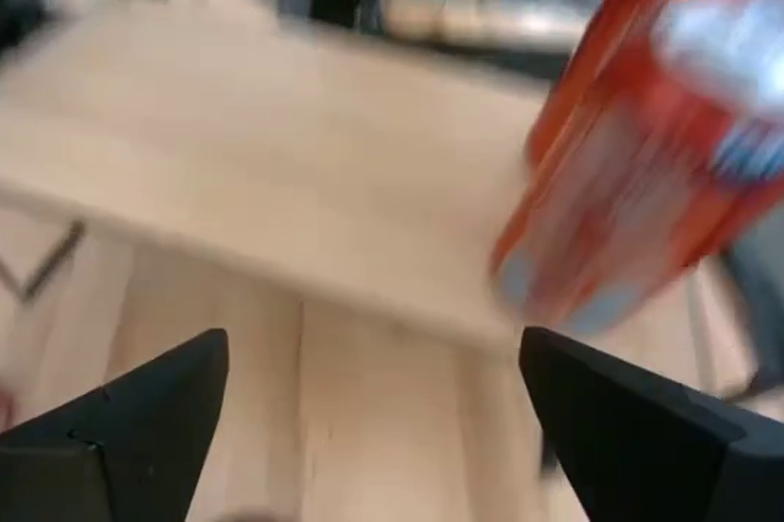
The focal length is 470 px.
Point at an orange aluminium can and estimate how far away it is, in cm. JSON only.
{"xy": [670, 164], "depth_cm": 13.1}
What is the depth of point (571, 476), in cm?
8.8
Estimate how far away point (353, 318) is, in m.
0.371
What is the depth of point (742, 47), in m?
0.123
